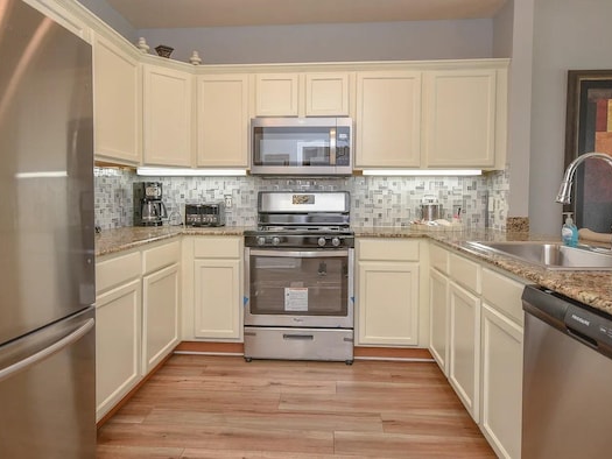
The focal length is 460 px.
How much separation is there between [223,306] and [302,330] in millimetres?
582

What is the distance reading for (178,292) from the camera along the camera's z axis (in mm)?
3151

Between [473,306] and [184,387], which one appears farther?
[184,387]

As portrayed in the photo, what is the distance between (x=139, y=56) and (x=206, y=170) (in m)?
0.92

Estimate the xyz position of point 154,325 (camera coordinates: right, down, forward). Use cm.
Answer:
(-91, 58, 272)

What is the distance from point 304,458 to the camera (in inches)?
77.1

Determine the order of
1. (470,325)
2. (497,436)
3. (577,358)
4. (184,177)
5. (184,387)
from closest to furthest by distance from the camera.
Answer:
(577,358), (497,436), (470,325), (184,387), (184,177)

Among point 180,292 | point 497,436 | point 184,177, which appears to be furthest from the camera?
point 184,177

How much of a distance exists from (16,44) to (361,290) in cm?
247

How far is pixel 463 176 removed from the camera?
3.68m

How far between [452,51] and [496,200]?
1207 mm

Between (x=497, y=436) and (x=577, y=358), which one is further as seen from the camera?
(x=497, y=436)

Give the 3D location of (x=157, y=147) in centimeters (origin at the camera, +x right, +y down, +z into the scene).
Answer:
(-106, -59, 324)

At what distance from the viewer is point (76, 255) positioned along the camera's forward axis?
1527 millimetres

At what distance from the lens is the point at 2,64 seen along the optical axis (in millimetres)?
1150

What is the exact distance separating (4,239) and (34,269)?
157 millimetres

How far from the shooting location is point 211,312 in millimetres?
3217

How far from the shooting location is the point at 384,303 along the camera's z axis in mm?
3188

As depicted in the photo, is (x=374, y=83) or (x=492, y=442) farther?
(x=374, y=83)

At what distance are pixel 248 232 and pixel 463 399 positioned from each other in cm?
167

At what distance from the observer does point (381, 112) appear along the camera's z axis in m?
3.38

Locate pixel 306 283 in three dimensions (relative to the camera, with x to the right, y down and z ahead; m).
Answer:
(0.00, 0.37, 3.14)

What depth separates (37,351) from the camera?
131cm
